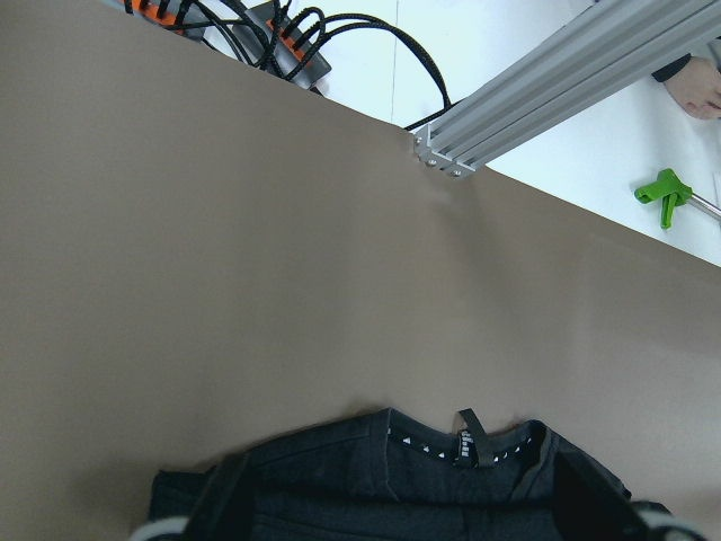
**Question:** how far away is the surface at (337, 352) from the surface at (479, 196)
I need it in centimetres. A rough figure will do. Number only.
**Answer:** 24

**Question:** Find the depth of the surface at (313, 163). I need it in centimetres. A rough figure will do. Number only.
**Answer:** 46

**Question:** I need to know: is the surface at (375, 215) nearer the camera than the surface at (210, 191) is?
**Answer:** No.

**Question:** How much farther into the scene does the surface at (479, 196) lie than the surface at (21, 34)? I need it in centimetres. A rough figure will do. Number only.
**Answer:** 21

**Question:** Give me the range from the camera to the surface at (194, 277). I need it in centimetres. A rough figure will do. Number only.
**Answer:** 38

